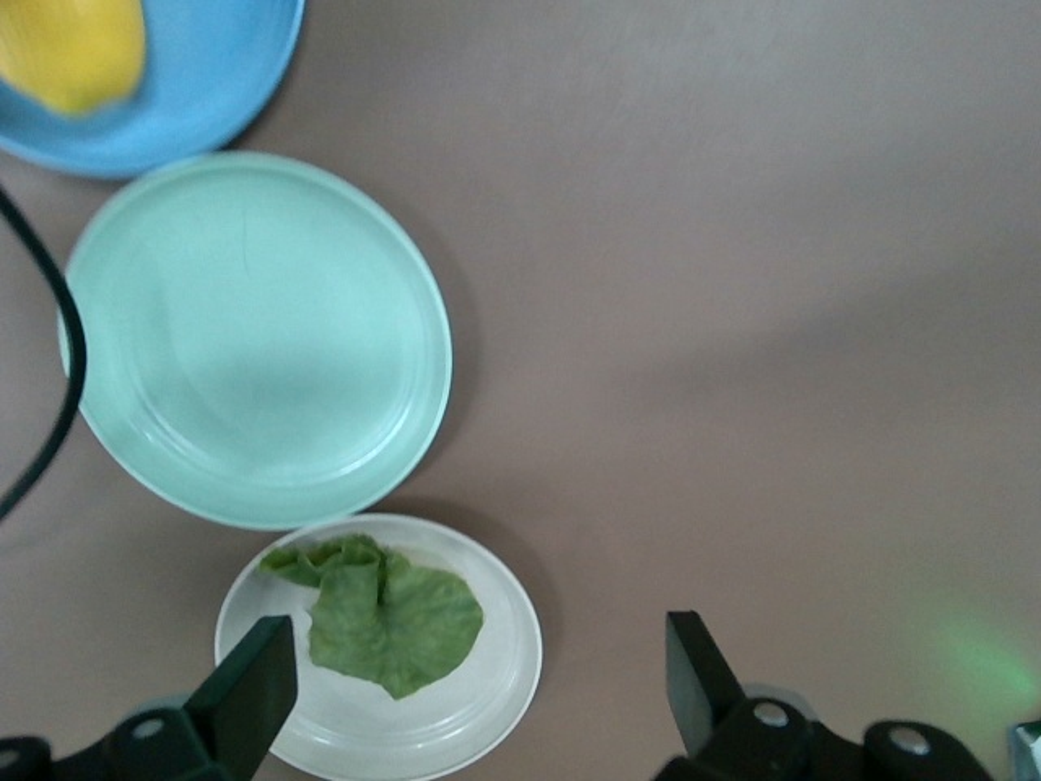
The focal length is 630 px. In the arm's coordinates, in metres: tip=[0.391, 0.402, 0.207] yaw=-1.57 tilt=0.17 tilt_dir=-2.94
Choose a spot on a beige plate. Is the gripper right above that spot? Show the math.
Beige plate: at (490, 684)
Spot straight below the gripper: (488, 395)
Offset right in the image ≈ -0.004 m
Offset up in the image ≈ -0.192 m
Image right, in the arm's axes = (cos(yaw), sin(yaw)) = (cos(-1.57), sin(-1.57)) = (0.001, -1.000)
Image up, in the arm's axes = (-sin(yaw), cos(yaw)) = (1.000, 0.001)
Move = offset right × image right + offset up × image up = -0.004 × (0.001, -1.000) + (-0.192) × (1.000, 0.001) = (-0.192, 0.004) m
New position = tip + move = (0.391, 0.402) + (-0.192, 0.004) = (0.199, 0.406) m
Length of the move = √((-0.192)² + 0.004²) = 0.192 m
Lined up (within 0.02 m)? 0.192 ≥ 0.02, so no
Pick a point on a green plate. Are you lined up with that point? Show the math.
Green plate: at (259, 342)
Spot straight below the gripper: (488, 395)
Offset right in the image ≈ -0.124 m
Offset up in the image ≈ 0.036 m
Image right, in the arm's axes = (cos(yaw), sin(yaw)) = (cos(-1.57), sin(-1.57)) = (0.001, -1.000)
Image up, in the arm's axes = (-sin(yaw), cos(yaw)) = (1.000, 0.001)
Move = offset right × image right + offset up × image up = -0.124 × (0.001, -1.000) + 0.036 × (1.000, 0.001) = (0.036, 0.124) m
New position = tip + move = (0.391, 0.402) + (0.036, 0.124) = (0.427, 0.526) m
Length of the move = √(0.036² + 0.124²) = 0.129 m
Lined up (within 0.02 m)? 0.129 ≥ 0.02, so no
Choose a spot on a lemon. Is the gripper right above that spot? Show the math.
Lemon: at (74, 49)
Spot straight below the gripper: (488, 395)
Offset right in the image ≈ -0.184 m
Offset up in the image ≈ 0.175 m
Image right, in the arm's axes = (cos(yaw), sin(yaw)) = (cos(-1.57), sin(-1.57)) = (0.001, -1.000)
Image up, in the arm's axes = (-sin(yaw), cos(yaw)) = (1.000, 0.001)
Move = offset right × image right + offset up × image up = -0.184 × (0.001, -1.000) + 0.175 × (1.000, 0.001) = (0.175, 0.184) m
New position = tip + move = (0.391, 0.402) + (0.175, 0.184) = (0.566, 0.586) m
Length of the move = √(0.175² + 0.184²) = 0.254 m
Lined up (within 0.02 m)? 0.254 ≥ 0.02, so no
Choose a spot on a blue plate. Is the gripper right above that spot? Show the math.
Blue plate: at (212, 100)
Spot straight below the gripper: (488, 395)
Offset right in the image ≈ -0.129 m
Offset up in the image ≈ 0.156 m
Image right, in the arm's axes = (cos(yaw), sin(yaw)) = (cos(-1.57), sin(-1.57)) = (0.001, -1.000)
Image up, in the arm's axes = (-sin(yaw), cos(yaw)) = (1.000, 0.001)
Move = offset right × image right + offset up × image up = -0.129 × (0.001, -1.000) + 0.156 × (1.000, 0.001) = (0.156, 0.129) m
New position = tip + move = (0.391, 0.402) + (0.156, 0.129) = (0.547, 0.531) m
Length of the move = √(0.156² + 0.129²) = 0.202 m
Lined up (within 0.02 m)? 0.202 ≥ 0.02, so no
